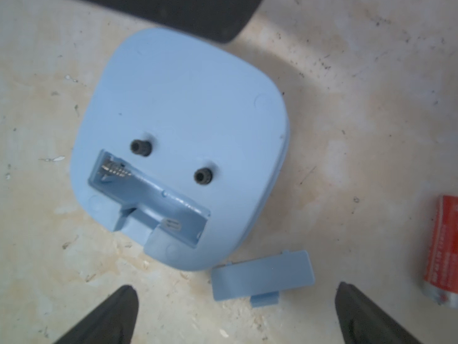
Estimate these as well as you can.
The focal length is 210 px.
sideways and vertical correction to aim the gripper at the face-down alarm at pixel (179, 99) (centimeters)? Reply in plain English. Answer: Correction is 2.6 centimetres to the left and 7.3 centimetres up.
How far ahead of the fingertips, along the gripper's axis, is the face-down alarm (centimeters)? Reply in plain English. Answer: About 2.8 centimetres.
